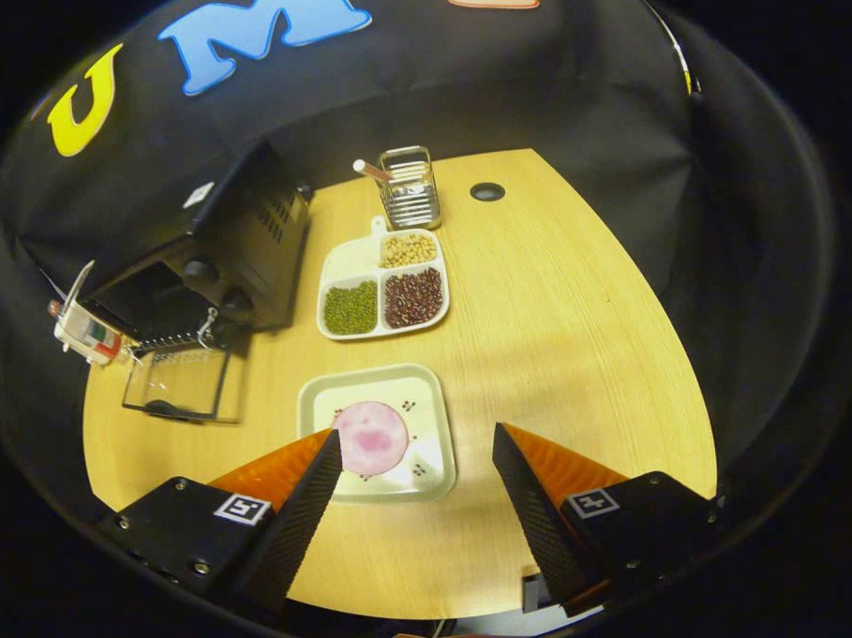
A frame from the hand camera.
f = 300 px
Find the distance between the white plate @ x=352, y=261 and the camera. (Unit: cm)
Roughly 37.2 cm.
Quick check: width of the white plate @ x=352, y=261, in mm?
Around 154 mm, I'd say.
